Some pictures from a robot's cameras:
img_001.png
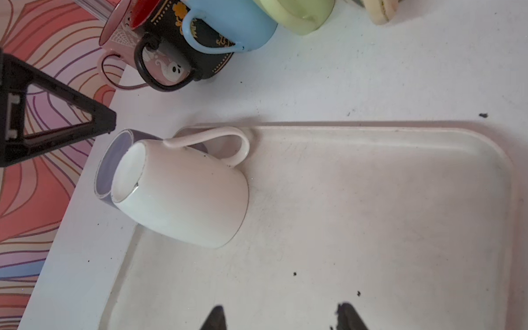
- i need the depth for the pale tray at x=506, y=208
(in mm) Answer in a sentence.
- The camera is separated from the pale tray at x=506, y=208 by 158 mm.
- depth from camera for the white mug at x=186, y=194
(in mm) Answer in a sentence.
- Relative to the camera, the white mug at x=186, y=194 sits at a depth of 249 mm.
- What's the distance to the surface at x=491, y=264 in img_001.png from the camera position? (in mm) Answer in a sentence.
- The z-distance from the camera to the surface at x=491, y=264 in img_001.png is 155 mm.
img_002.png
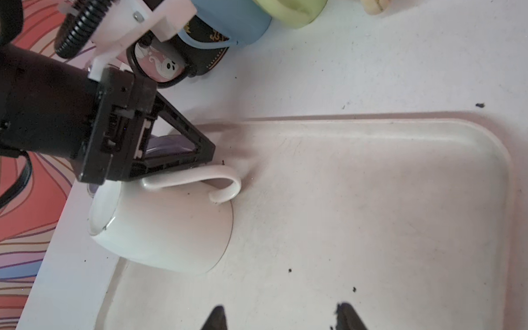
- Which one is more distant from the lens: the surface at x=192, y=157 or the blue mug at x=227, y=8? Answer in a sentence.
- Of the pair the surface at x=192, y=157 and the blue mug at x=227, y=8, the one farther out is the blue mug at x=227, y=8.
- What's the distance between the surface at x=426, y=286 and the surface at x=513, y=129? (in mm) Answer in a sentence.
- distance from the surface at x=426, y=286 to the surface at x=513, y=129 is roughly 98 mm
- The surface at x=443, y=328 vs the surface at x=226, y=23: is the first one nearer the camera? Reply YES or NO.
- YES
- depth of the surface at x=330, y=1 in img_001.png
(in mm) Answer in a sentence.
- The distance from the camera to the surface at x=330, y=1 in img_001.png is 298 mm.
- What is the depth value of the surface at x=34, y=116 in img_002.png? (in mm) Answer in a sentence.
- The camera is separated from the surface at x=34, y=116 in img_002.png by 177 mm.
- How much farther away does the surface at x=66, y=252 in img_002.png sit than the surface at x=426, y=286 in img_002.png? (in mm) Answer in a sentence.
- Subtracting the depth of the surface at x=426, y=286 in img_002.png from that of the surface at x=66, y=252 in img_002.png gives 375 mm.
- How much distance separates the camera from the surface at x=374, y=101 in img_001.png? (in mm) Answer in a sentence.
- The camera's distance to the surface at x=374, y=101 in img_001.png comes out to 239 mm.
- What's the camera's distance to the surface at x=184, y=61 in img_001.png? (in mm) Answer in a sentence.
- The surface at x=184, y=61 in img_001.png appears at a camera distance of 411 mm.
